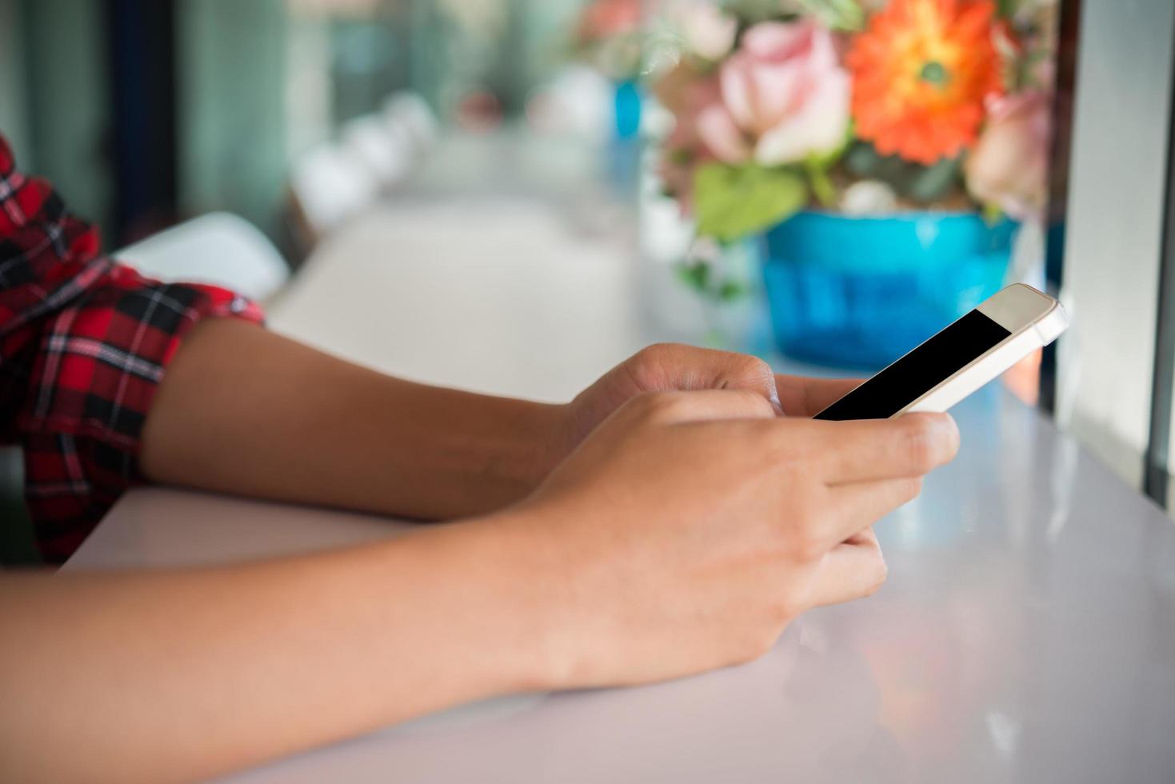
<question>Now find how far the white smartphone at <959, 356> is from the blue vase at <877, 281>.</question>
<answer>about 33.1 centimetres</answer>
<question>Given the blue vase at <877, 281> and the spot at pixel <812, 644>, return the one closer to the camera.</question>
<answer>the spot at pixel <812, 644></answer>
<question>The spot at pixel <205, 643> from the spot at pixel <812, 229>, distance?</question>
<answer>about 48.8 centimetres</answer>
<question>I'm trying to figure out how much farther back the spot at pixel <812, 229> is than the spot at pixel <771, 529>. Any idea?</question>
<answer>about 36.6 centimetres</answer>
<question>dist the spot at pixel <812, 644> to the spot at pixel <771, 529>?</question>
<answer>about 6.3 centimetres</answer>
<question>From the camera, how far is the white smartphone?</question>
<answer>about 56.3 centimetres</answer>
